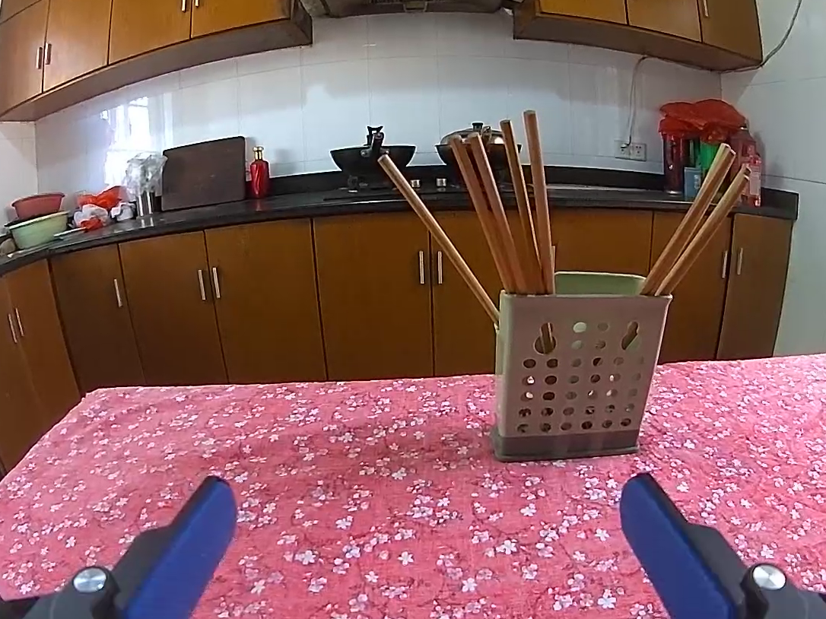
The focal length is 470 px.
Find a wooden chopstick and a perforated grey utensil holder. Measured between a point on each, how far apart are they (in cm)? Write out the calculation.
Wooden chopstick: at (722, 162), depth ≈ 24.4 cm
Perforated grey utensil holder: at (574, 395), depth ≈ 35.4 cm
Offset across the image ≈ 17.6 cm
Depth offset = 35.4 - 24.4 = 11.0 cm
Total distance = sqrt(offset across the image^2 + depth offset^2) = sqrt(17.6^2 + 11.0^2) = 20.8 cm
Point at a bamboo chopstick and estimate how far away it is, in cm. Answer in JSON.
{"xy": [667, 286], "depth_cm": 31.2}
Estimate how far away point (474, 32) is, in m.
1.688
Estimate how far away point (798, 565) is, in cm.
22.0
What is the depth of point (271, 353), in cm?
157.8
